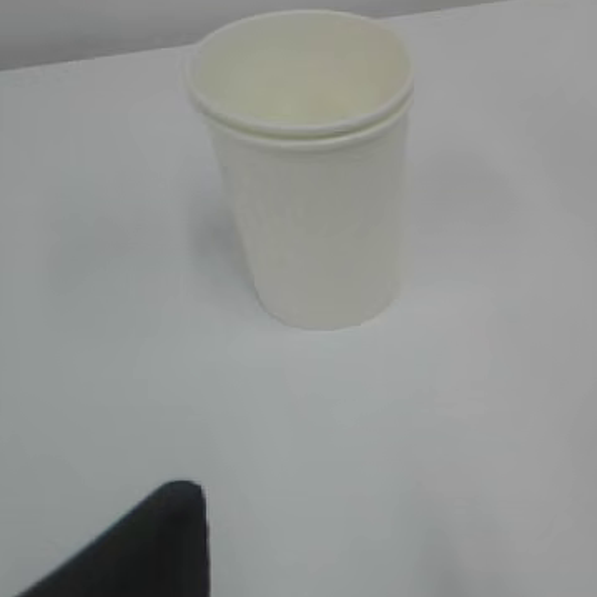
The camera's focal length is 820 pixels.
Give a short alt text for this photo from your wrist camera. Stacked white paper cups on a white table
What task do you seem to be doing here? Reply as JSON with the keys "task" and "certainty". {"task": "possibly reaching for or having just placed nested paper cups", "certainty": "low"}
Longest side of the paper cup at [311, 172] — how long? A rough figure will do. roughly 10 cm
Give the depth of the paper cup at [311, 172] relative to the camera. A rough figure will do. roughly 23 cm
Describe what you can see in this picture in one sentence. Two plain white paper cups, one nested inside the other, stand upright on a white surface, with a dark gripper finger showing at the lower left.
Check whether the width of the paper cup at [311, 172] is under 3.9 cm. no
